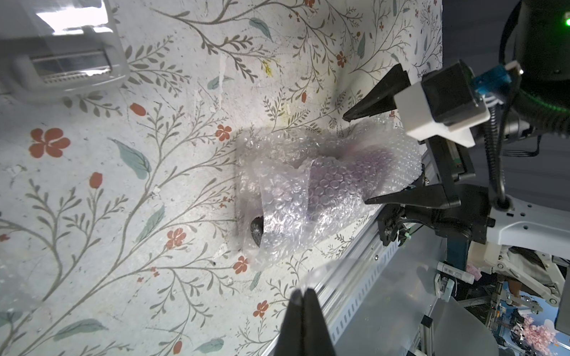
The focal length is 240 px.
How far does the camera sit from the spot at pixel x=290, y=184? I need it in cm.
20.8 cm.
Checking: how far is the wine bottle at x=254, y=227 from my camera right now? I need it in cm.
20.5 cm.
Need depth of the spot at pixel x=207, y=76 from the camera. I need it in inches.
7.5 in.
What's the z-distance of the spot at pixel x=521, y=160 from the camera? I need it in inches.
21.7 in.
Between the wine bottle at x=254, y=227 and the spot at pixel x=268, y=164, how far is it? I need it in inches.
2.0 in.
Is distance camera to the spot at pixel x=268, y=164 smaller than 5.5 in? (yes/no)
No.
